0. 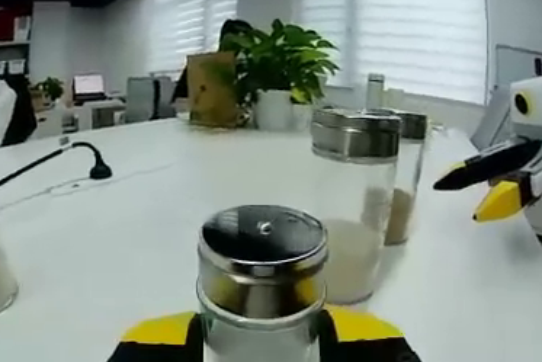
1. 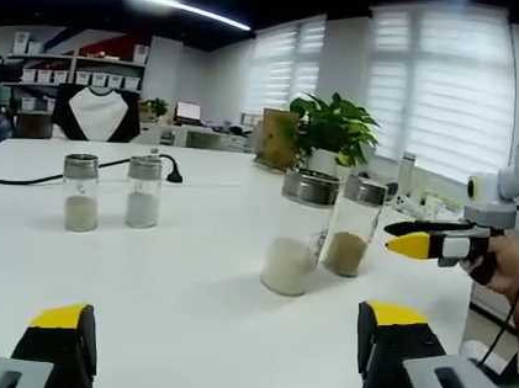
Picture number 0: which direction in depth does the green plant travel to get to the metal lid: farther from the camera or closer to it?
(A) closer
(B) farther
A
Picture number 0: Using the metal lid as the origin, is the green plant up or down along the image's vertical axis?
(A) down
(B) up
B
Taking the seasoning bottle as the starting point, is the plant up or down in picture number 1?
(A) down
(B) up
B
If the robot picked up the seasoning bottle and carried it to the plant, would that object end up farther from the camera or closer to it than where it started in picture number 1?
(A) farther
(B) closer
A
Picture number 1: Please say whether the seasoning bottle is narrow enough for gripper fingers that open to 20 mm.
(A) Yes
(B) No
B
